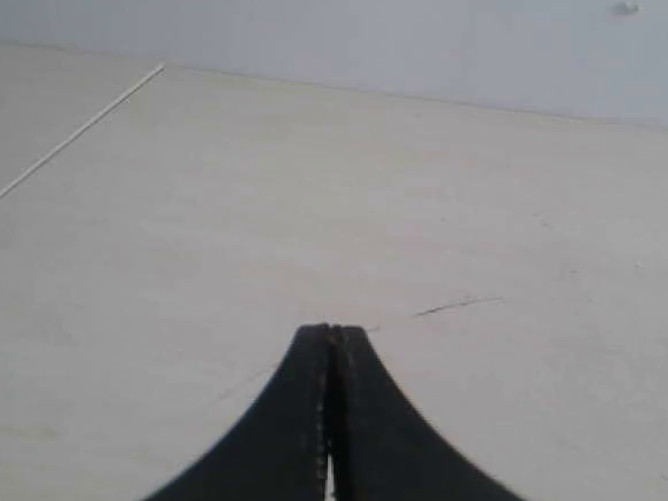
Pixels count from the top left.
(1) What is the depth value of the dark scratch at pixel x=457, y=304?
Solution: ~0.381 meters
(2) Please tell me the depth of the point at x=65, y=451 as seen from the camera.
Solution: ~0.286 meters
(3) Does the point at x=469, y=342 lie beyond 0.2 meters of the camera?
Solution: yes
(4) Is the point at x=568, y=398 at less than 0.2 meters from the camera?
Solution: no
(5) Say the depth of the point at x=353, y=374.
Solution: ~0.095 meters
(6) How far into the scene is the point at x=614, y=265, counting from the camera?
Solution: ~0.421 meters
